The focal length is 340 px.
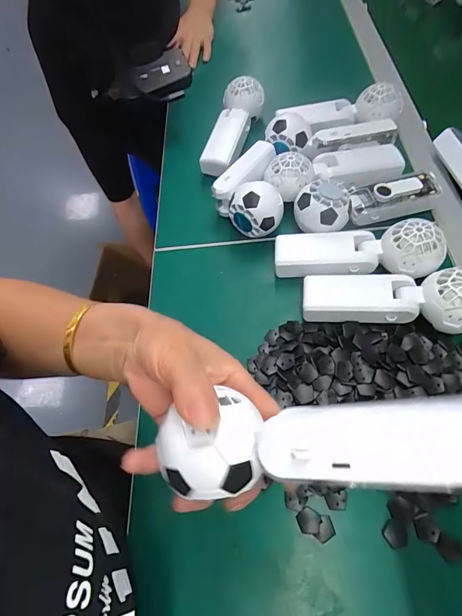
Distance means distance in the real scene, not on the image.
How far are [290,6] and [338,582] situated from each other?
1.106 m

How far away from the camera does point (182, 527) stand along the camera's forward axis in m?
0.280

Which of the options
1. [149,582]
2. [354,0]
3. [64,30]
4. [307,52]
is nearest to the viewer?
[149,582]

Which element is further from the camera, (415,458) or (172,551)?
(172,551)

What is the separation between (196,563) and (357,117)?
1.805 ft

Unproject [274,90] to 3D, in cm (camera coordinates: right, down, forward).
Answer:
(10.9, -54.6, 86.1)

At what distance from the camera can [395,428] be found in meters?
0.154

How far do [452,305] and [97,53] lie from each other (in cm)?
60.5

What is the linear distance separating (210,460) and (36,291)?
0.212 meters

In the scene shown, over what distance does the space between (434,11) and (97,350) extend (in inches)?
37.07

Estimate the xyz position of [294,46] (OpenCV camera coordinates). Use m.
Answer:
(0.165, -0.680, 0.891)

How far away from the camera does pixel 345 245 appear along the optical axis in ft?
1.202

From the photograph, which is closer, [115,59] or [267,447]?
[267,447]

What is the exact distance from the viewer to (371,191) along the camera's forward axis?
407 millimetres

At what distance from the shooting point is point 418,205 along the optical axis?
404mm

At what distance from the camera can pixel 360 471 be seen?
14.9cm

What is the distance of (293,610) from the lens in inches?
10.08

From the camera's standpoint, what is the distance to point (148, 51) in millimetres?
481

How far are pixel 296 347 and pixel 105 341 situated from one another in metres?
0.183

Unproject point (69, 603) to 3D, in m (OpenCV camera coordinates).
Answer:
(-0.073, 0.133, 0.154)

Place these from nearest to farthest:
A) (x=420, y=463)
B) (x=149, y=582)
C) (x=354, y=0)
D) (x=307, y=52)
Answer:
(x=420, y=463) < (x=149, y=582) < (x=354, y=0) < (x=307, y=52)

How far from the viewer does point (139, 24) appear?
0.405m
